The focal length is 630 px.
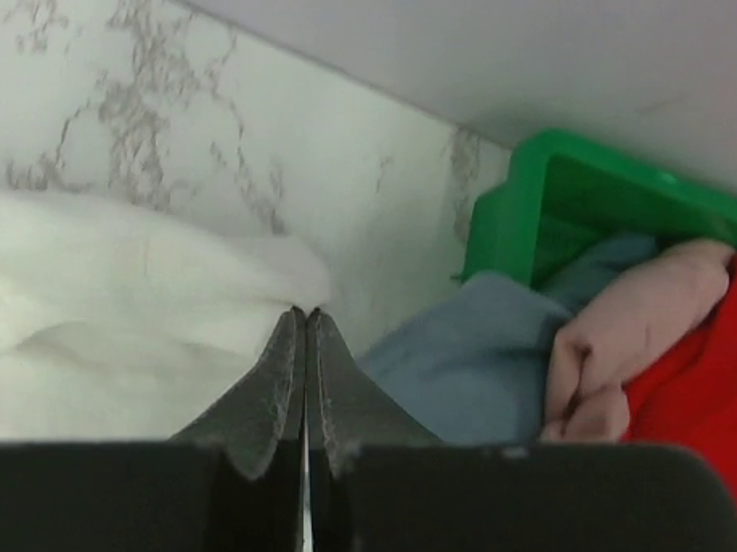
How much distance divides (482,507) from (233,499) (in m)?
0.02

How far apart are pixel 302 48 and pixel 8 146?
0.442 ft

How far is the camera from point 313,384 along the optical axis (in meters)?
0.10

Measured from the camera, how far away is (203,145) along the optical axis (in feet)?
0.88

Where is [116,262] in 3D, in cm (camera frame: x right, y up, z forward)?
(-9.0, 0.5, 21.8)

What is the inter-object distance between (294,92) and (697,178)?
197 mm

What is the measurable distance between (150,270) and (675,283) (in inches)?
8.03

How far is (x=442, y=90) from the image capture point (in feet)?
0.96

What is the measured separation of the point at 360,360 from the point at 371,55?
5.90 inches

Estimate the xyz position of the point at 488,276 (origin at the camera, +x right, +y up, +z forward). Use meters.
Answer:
(0.039, 0.000, 0.207)

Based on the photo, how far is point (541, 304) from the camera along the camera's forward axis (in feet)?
0.71

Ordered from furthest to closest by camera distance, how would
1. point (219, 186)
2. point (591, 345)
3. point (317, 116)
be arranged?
point (317, 116), point (219, 186), point (591, 345)

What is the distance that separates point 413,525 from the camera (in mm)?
32

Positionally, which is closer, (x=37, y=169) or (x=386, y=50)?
(x=37, y=169)

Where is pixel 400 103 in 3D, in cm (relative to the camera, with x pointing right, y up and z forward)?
(1.6, 8.5, 30.8)

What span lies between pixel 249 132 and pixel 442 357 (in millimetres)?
138

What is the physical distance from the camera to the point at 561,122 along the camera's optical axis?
0.29 metres

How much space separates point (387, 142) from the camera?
0.994 ft

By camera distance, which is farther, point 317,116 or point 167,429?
point 317,116

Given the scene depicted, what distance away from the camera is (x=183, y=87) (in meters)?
0.27

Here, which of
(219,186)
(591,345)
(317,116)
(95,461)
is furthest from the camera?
(317,116)

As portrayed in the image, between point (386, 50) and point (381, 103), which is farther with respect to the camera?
point (381, 103)

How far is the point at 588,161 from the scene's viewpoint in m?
0.27
